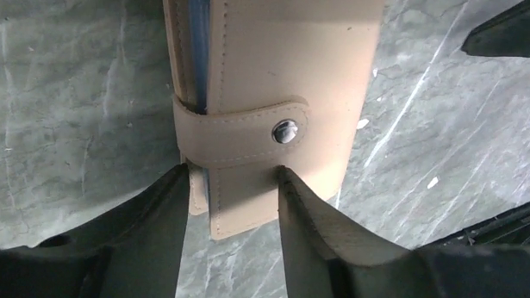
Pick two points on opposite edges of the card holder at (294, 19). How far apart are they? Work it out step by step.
Real span: about 7.1 cm
Edge pixels: (174, 105), (366, 87)
Span in pixels = sqrt((366 - 174)^2 + (105 - 87)^2) = 193 px
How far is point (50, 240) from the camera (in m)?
0.077
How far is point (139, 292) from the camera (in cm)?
7.6
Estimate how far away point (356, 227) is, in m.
0.086
